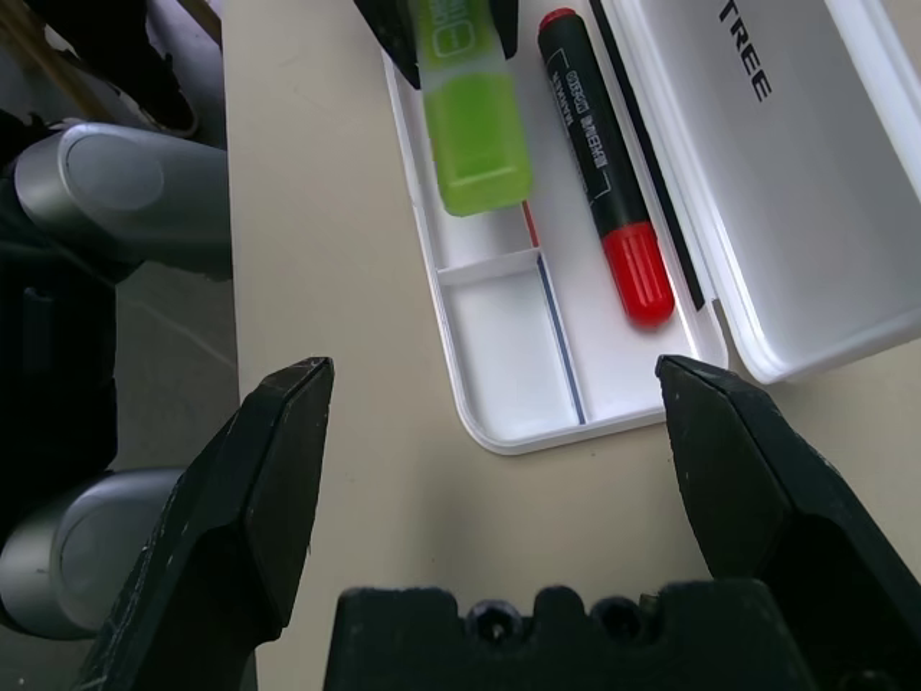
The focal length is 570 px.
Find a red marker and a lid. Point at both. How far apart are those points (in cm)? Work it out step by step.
Red marker: at (612, 187), depth ≈ 18.5 cm
Lid: at (787, 154), depth ≈ 13.2 cm
Offset across the image ≈ 2.7 cm
Depth offset = 18.5 − 13.2 = 5.3 cm
Straight-line distance = √(offset across the image² + depth offset²) = √(2.7² + 5.3²) = 5.9 cm
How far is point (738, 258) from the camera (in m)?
0.163
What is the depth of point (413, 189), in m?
0.207
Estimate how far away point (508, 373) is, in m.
0.182
